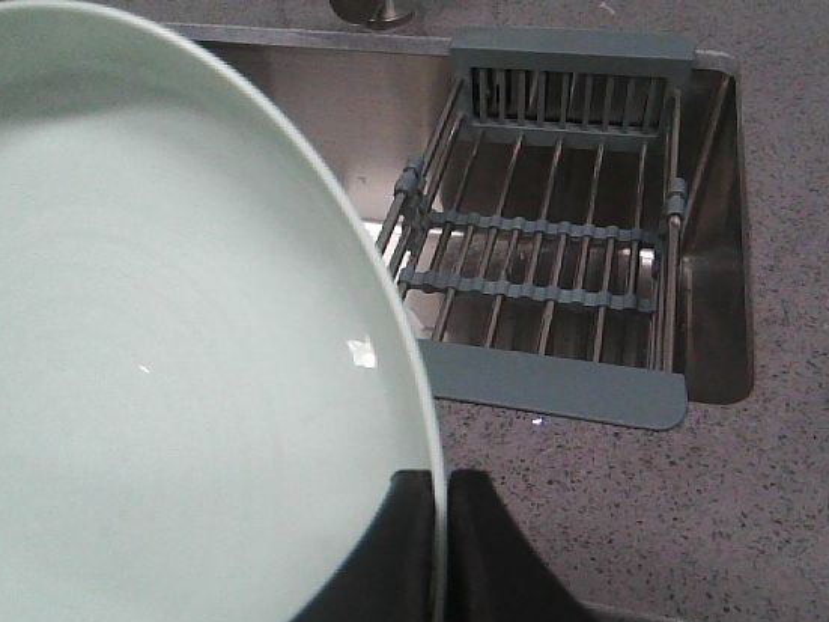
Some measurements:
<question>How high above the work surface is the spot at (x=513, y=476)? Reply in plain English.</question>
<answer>It's 0.000 m up.</answer>
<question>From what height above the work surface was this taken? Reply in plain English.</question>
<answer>The camera is at 0.293 m.</answer>
